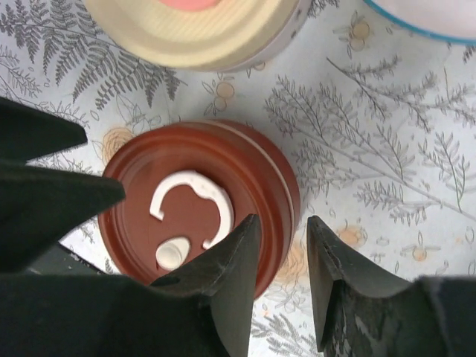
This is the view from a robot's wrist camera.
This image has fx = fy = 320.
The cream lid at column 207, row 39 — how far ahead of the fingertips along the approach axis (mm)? 66
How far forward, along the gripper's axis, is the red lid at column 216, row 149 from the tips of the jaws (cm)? 3.5
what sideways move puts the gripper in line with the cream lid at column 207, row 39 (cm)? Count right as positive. -3.5
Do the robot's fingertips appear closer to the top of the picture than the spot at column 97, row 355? yes
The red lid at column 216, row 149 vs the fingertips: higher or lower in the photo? higher
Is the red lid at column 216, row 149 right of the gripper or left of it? left
